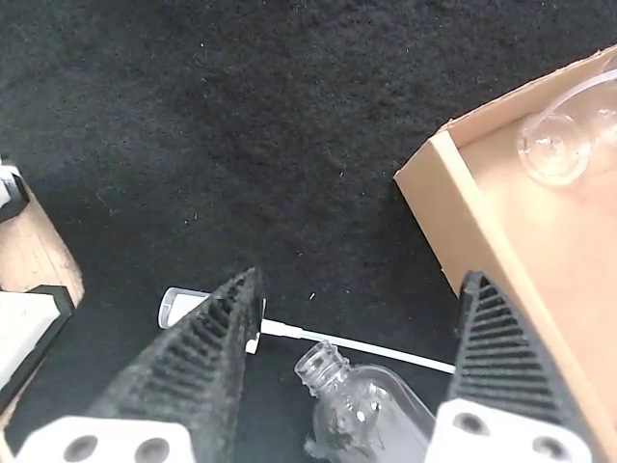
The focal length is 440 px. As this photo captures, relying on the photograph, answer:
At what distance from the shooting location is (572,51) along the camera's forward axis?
23.0cm

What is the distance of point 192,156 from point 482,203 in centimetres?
12.7

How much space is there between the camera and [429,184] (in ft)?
0.57

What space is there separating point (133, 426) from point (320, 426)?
10.7 centimetres

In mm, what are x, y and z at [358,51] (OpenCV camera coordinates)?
(28, -88, 219)

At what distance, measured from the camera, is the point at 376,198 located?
0.21 meters

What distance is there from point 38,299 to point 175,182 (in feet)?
0.24

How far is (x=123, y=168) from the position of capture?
200 millimetres

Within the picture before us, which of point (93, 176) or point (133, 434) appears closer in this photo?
point (133, 434)

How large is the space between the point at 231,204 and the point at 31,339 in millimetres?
98

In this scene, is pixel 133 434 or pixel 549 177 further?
pixel 549 177

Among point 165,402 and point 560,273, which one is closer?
point 165,402

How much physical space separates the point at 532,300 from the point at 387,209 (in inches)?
3.33

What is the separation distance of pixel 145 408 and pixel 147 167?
13.9 cm

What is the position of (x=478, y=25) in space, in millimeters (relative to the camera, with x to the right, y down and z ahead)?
(91, -104, 227)

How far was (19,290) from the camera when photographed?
0.19 meters

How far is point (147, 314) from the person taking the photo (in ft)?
0.63

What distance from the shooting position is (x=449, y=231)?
17.4 centimetres

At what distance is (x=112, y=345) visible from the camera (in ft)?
0.62

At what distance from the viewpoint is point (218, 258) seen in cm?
19.7

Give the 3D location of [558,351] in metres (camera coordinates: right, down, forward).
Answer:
(0.077, 0.037, 0.132)
